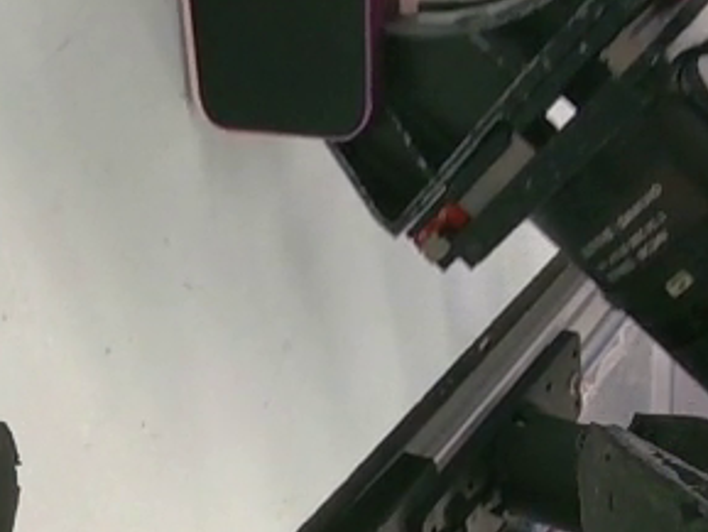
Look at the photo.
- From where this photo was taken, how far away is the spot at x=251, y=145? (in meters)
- 0.348 meters or so.
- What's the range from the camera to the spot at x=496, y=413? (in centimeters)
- 53.6 centimeters from the camera.
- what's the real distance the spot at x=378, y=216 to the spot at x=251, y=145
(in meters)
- About 0.079 meters, straight-line.
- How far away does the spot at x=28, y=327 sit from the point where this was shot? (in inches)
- Estimated at 10.9 inches.
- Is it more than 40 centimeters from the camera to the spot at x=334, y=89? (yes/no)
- no
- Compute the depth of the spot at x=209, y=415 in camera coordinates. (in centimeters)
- Close to 35.0 centimeters.
